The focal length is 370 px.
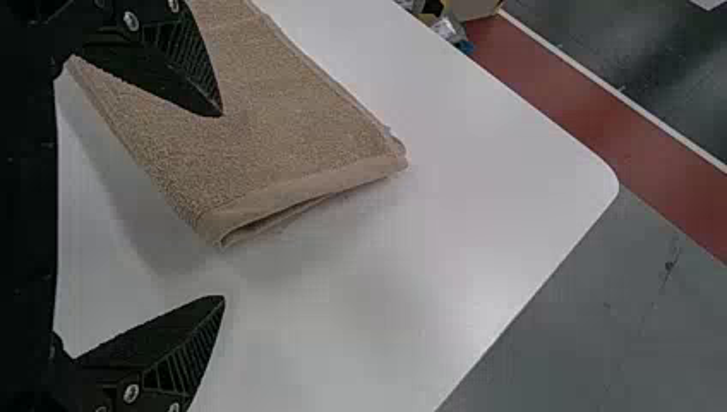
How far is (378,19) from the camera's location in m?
0.448

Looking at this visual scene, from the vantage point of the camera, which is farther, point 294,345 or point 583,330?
point 583,330

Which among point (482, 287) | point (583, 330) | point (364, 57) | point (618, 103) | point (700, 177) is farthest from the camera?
point (618, 103)

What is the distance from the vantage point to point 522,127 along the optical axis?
0.384 m

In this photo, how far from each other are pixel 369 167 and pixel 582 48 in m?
3.261

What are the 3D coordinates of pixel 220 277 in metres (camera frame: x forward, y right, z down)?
(0.213, -0.085, 0.042)

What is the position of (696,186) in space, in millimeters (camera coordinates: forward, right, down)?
(2019, 1795, -99)

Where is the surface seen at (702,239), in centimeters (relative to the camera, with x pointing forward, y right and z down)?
(173.5, 156.6, 16.5)

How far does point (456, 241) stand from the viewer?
0.894 ft

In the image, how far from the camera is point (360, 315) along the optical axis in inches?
8.67

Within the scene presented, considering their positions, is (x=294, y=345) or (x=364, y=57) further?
(x=364, y=57)

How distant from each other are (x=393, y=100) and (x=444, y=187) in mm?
109

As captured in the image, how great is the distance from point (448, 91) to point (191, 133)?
10.21 inches

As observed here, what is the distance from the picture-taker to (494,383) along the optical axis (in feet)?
3.462

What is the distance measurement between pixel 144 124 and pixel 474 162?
255 millimetres

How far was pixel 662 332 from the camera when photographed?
1327 mm

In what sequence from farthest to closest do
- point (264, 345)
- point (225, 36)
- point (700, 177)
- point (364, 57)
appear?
point (700, 177), point (364, 57), point (225, 36), point (264, 345)

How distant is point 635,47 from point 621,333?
117.40 inches

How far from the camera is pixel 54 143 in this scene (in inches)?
3.89

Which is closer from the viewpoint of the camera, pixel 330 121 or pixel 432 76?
pixel 330 121

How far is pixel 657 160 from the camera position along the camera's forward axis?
2082 millimetres

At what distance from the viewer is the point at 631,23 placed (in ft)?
11.763

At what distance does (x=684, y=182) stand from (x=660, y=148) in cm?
26.9
